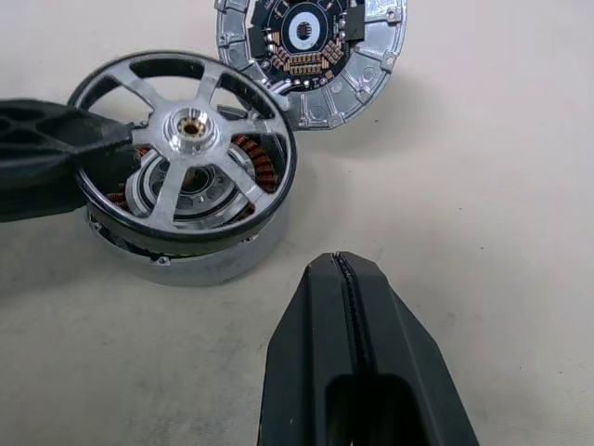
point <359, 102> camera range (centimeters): 17
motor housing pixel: <199, 264>
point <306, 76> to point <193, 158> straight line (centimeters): 8
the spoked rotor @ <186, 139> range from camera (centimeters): 13
